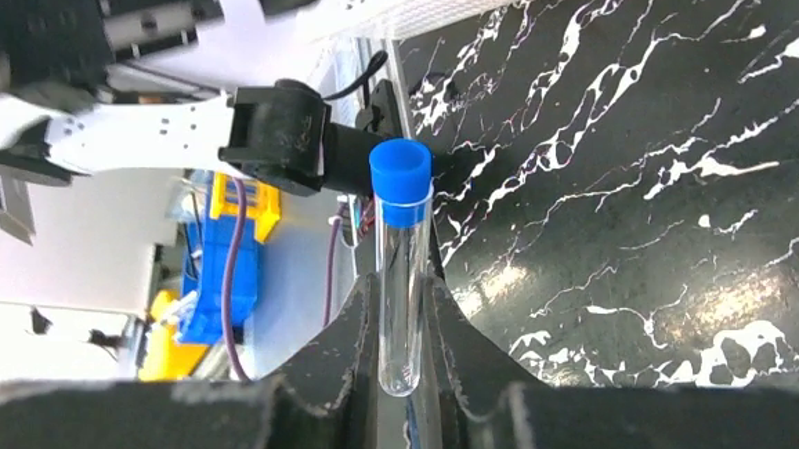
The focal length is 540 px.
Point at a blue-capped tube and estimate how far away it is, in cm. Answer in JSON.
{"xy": [398, 160], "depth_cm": 11.3}
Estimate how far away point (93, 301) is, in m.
2.148
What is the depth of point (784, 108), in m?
0.232
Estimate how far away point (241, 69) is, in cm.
79.9
